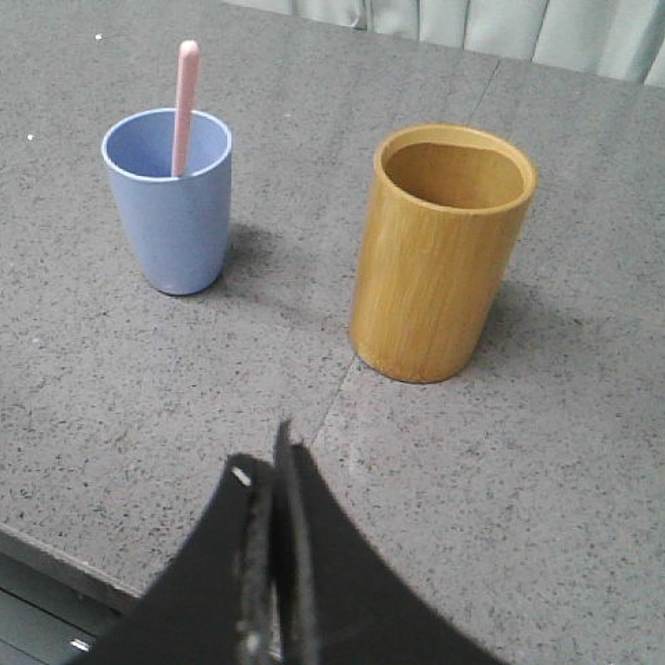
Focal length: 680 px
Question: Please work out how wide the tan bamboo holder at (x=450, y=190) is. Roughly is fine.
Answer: Roughly 8 cm

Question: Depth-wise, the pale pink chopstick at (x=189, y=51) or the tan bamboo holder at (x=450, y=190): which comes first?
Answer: The pale pink chopstick

